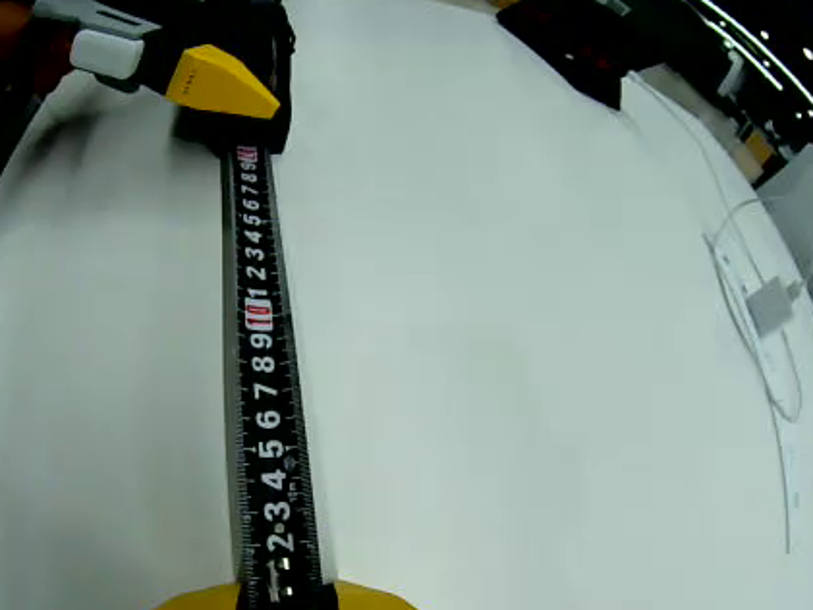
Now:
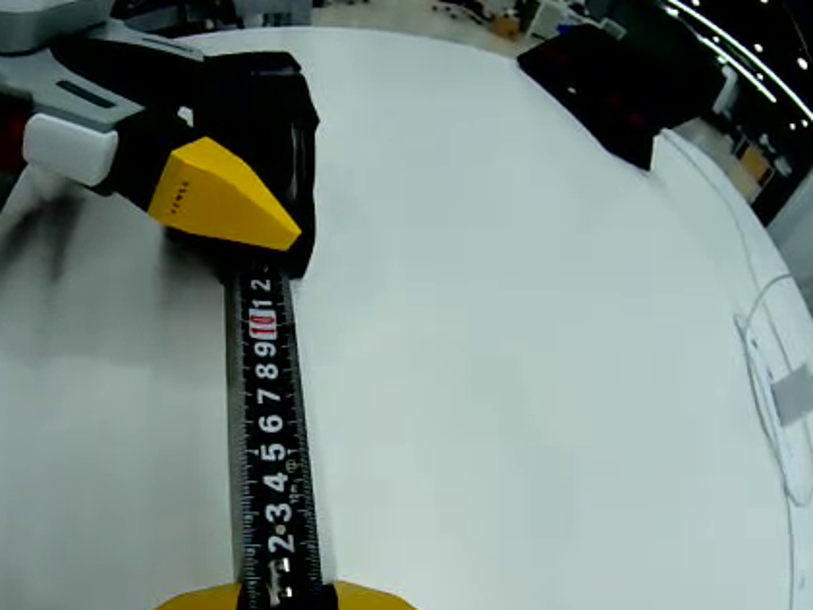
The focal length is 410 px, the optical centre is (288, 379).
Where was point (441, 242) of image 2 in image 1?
[405, 139]
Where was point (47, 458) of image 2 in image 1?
[55, 297]
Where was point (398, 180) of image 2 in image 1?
[371, 97]
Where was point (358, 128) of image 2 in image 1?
[339, 61]
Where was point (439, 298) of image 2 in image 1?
[401, 175]
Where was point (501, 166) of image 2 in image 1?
[467, 92]
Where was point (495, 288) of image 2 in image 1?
[453, 173]
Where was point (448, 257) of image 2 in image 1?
[412, 149]
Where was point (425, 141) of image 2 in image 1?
[399, 72]
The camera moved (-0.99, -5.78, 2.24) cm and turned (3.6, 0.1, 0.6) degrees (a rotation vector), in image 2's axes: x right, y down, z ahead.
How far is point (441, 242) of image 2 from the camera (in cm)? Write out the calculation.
Same point in image 1: (405, 139)
Lens distortion: too large to triangulate
Depth ≈ 18.3 cm
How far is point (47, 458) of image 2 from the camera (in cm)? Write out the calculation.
Same point in image 1: (55, 297)
Lens distortion: too large to triangulate
Depth ≈ 14.3 cm
